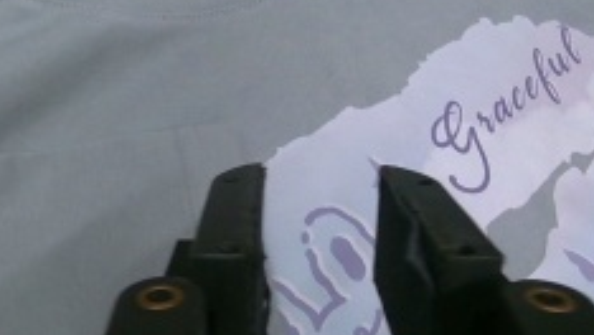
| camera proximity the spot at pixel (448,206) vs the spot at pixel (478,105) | The spot at pixel (448,206) |
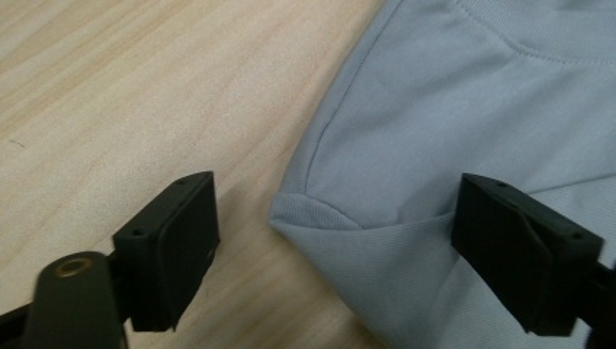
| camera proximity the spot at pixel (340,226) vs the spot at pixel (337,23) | The spot at pixel (340,226) |
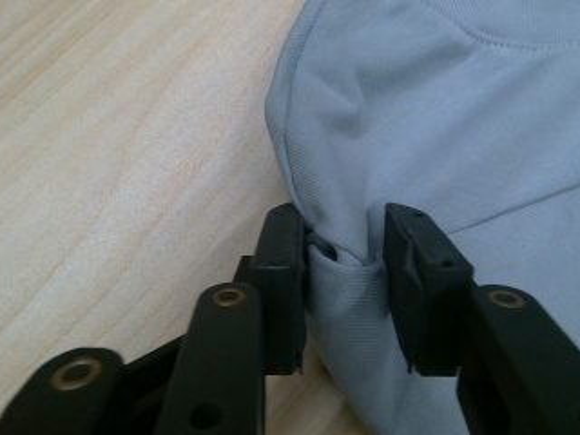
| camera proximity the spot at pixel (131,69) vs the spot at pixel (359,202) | The spot at pixel (359,202) |
